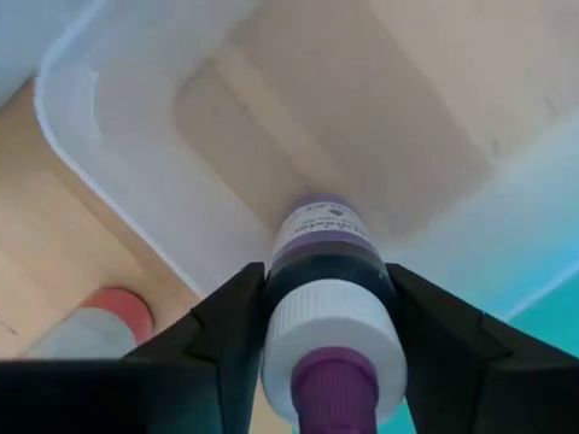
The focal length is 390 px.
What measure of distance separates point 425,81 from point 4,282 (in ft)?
0.676

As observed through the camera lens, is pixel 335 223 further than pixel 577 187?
No

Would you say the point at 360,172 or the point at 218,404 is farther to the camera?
the point at 360,172

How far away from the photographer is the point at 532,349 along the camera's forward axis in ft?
0.202

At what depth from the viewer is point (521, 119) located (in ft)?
0.500

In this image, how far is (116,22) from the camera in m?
0.152

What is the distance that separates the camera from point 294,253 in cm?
9.4

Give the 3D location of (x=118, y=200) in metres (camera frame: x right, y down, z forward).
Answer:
(-0.074, -0.007, 0.170)

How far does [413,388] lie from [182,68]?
138mm

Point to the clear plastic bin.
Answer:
(135, 181)

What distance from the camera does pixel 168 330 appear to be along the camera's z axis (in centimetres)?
6.8

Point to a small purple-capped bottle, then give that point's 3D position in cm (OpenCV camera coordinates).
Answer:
[326, 300], at (0.7, 1.6, 7.4)

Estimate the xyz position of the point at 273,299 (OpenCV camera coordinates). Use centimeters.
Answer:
(-0.4, 1.8, 8.6)

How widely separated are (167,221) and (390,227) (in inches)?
3.78

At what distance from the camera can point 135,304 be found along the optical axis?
0.569ft

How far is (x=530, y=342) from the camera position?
0.064 m

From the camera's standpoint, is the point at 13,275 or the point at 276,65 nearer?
the point at 276,65

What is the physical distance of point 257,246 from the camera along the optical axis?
0.563 feet

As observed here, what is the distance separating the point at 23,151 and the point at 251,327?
145 mm
